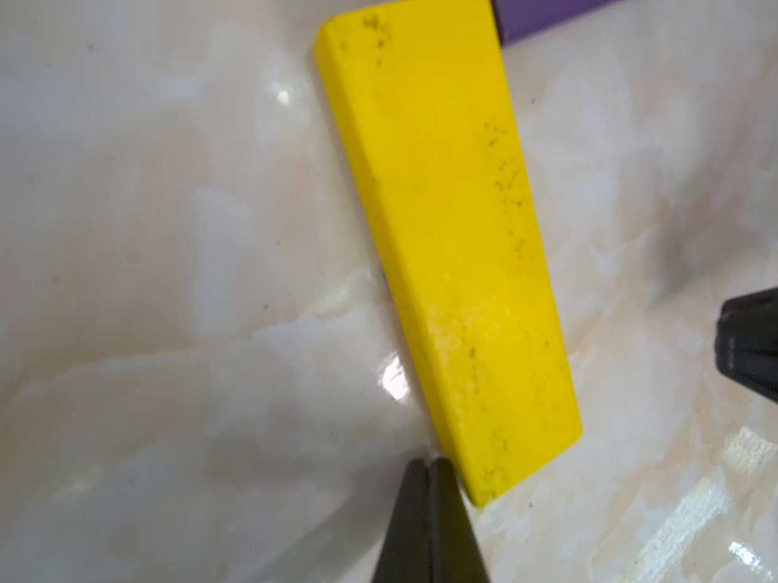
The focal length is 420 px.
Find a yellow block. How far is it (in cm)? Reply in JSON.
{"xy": [409, 61], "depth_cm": 6.8}
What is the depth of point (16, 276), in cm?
6.5
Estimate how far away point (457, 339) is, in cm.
7.8
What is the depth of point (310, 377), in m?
0.085
